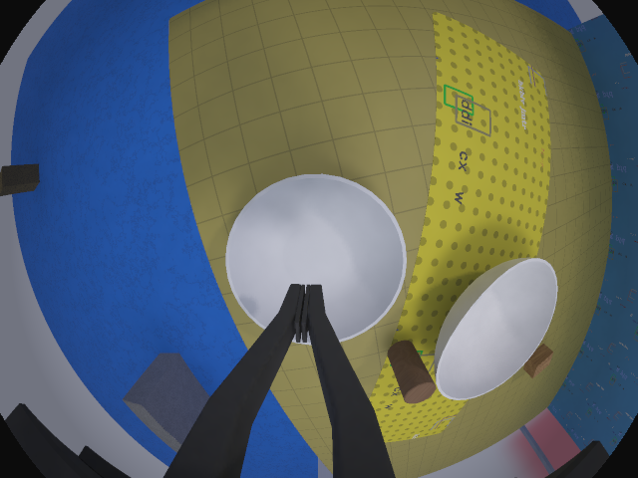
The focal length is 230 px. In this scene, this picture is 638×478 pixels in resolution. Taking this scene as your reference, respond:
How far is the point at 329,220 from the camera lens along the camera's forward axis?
198 mm

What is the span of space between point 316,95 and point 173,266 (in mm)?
1302

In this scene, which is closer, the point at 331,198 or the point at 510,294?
the point at 331,198

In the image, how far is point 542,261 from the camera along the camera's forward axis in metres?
0.146

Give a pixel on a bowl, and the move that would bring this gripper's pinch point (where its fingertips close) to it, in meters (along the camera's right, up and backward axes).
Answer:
(317,249), offset (0.006, 0.022, -0.074)

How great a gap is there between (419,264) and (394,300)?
5.7cm

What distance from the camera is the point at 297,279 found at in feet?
0.691

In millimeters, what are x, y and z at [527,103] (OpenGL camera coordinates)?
(274, 178, -165)

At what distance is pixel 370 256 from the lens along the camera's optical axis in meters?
0.198

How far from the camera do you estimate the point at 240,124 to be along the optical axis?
7.17 inches

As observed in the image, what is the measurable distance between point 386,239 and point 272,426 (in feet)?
6.977

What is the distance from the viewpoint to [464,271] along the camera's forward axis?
21.4cm

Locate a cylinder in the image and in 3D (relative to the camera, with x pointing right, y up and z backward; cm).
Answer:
(411,372), at (9.0, -13.1, -18.1)

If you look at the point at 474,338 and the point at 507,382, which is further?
the point at 507,382

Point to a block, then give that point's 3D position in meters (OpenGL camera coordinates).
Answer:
[538, 360], at (0.409, -0.227, -0.231)

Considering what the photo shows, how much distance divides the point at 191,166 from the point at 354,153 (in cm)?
15.6

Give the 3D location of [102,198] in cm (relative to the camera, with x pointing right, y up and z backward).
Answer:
(-148.8, 27.7, -102.6)

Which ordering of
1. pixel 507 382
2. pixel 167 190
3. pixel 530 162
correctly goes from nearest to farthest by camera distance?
pixel 530 162 → pixel 507 382 → pixel 167 190

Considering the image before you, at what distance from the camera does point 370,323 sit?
184 mm

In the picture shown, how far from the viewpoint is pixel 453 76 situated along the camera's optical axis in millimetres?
166
